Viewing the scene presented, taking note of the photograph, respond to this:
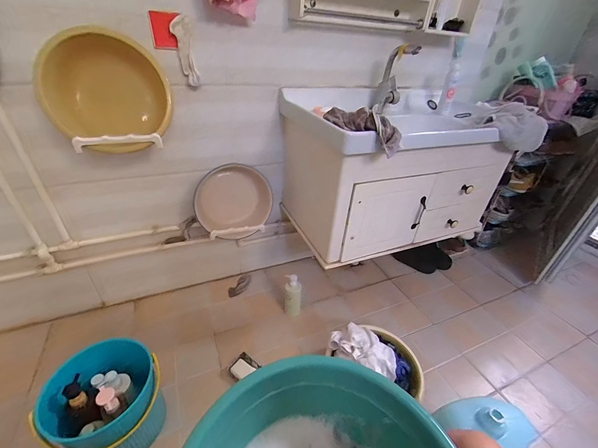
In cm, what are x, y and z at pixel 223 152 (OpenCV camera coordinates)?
(-29.1, -27.7, 107.3)

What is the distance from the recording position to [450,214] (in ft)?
3.613

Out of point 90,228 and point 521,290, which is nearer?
point 90,228

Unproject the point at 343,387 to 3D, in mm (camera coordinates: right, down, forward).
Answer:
(86, 319, 539)

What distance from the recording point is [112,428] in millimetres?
712

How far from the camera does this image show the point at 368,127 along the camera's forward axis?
2.334 ft

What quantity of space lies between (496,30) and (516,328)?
1.322 m

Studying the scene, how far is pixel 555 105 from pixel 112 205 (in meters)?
1.912

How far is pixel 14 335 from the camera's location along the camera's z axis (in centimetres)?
111.1

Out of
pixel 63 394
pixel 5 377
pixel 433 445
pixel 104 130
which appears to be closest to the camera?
pixel 433 445

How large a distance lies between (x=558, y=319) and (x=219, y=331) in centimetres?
153.8

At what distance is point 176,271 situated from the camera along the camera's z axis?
176.4 cm

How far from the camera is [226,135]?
1.041 metres

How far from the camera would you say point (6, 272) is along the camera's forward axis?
1.165m

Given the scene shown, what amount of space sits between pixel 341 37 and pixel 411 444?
118.7 cm

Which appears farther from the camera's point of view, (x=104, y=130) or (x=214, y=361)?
(x=214, y=361)

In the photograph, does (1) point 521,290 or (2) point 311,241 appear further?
(1) point 521,290

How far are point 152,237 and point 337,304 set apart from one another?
853 millimetres

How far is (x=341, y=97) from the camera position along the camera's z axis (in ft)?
3.547

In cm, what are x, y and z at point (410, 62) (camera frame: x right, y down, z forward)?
(46.9, -67.8, 116.2)

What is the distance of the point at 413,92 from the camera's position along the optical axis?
1247mm

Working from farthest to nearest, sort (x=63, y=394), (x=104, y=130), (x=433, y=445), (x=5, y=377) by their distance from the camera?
(x=5, y=377) → (x=104, y=130) → (x=63, y=394) → (x=433, y=445)

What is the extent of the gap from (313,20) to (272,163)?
51.8 cm
